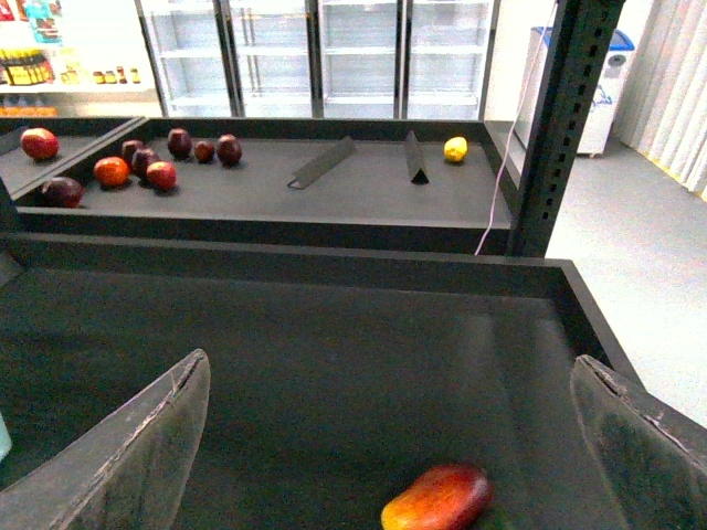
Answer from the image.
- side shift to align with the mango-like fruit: 0.07 m to the right.
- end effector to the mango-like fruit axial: 0.19 m.
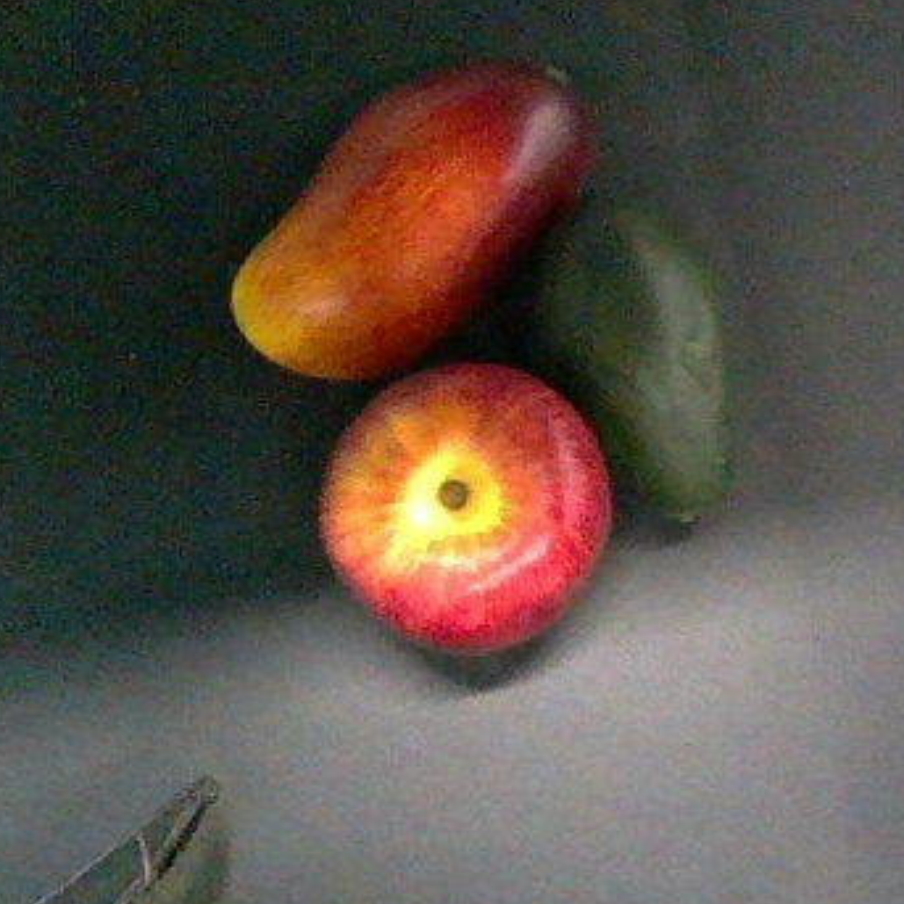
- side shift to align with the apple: 0.04 m to the left.
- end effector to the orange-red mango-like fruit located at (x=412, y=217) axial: 0.21 m.
